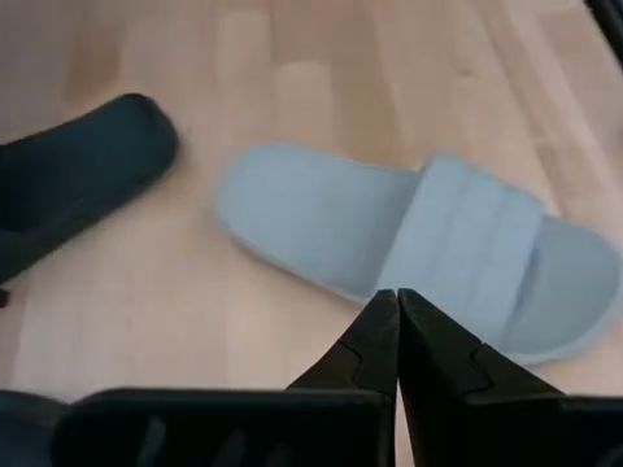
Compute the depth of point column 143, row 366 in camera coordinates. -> Its depth is about 28.1 centimetres.
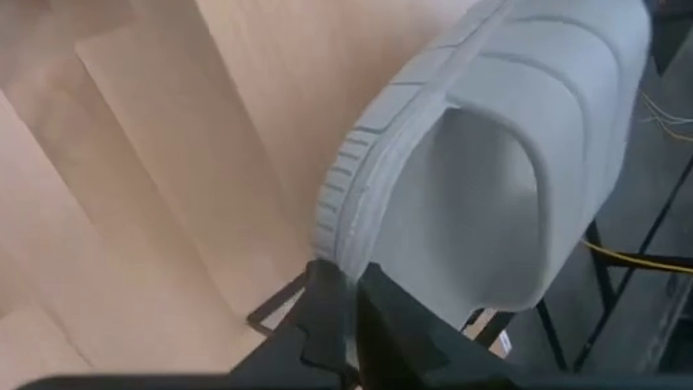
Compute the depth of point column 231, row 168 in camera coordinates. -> Its depth is about 32.3 centimetres.
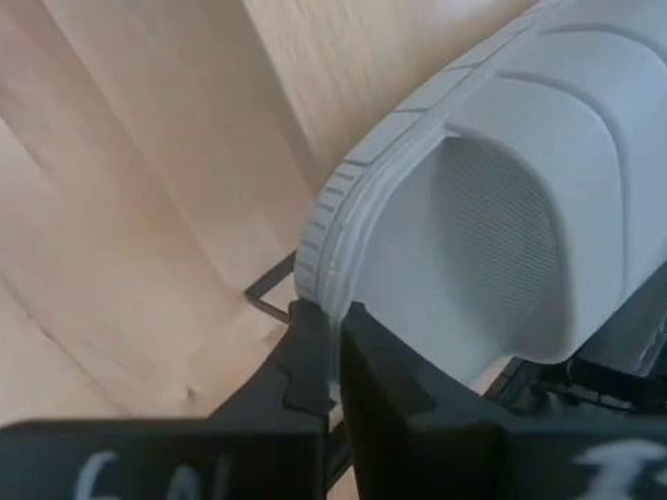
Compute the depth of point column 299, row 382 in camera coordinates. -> Its depth is about 6.6 centimetres.
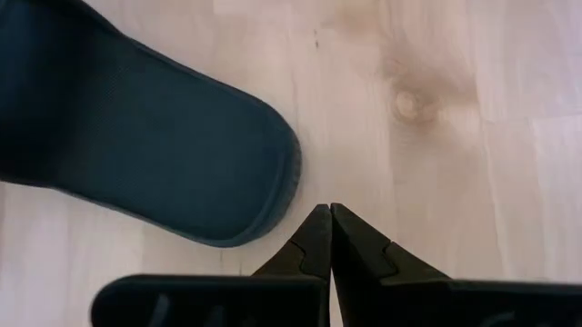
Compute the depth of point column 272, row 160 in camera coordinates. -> Its depth is about 13.3 centimetres.
